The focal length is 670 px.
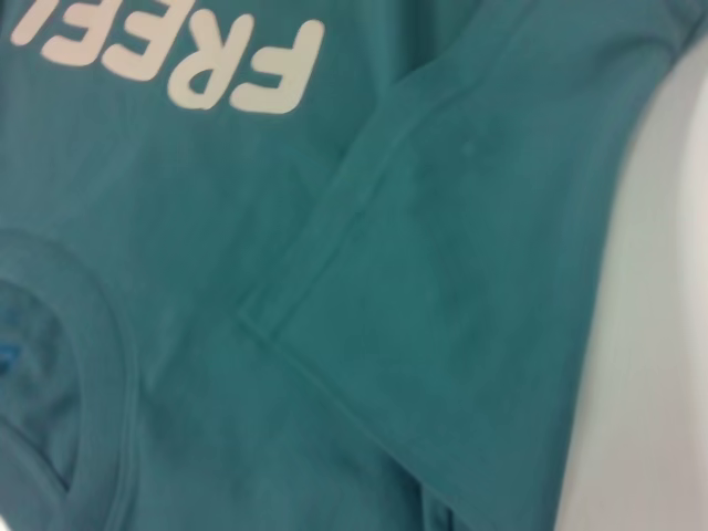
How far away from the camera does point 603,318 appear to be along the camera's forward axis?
0.24 m

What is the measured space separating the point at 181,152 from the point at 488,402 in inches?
7.01

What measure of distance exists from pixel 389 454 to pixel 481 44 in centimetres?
17.0

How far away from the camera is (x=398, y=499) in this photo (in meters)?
0.24

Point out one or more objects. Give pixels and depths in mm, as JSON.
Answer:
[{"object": "off-white chest lettering", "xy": [184, 86], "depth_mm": 321}, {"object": "ribbed neckband", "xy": [94, 365], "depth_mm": 287}, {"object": "blue shirt", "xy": [365, 365], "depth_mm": 254}, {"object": "folded-in sleeve", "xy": [477, 277], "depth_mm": 253}, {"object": "white table", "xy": [654, 365], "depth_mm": 234}]

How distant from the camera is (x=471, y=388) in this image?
0.24 meters

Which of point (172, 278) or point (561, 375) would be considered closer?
point (561, 375)

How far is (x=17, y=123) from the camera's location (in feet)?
1.13

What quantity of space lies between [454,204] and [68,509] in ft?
0.64

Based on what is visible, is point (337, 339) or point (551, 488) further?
point (337, 339)

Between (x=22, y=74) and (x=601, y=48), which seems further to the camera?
(x=22, y=74)

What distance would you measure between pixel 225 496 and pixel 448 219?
0.445 ft

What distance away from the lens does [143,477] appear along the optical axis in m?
0.27

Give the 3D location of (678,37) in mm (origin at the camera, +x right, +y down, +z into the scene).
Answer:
(122, -89, 259)

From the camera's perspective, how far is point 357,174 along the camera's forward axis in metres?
0.28

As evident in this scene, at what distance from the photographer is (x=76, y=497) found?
0.27 metres

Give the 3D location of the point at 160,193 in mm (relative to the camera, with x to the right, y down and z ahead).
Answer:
(-91, -34, 306)

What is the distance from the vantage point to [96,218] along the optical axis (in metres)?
0.31
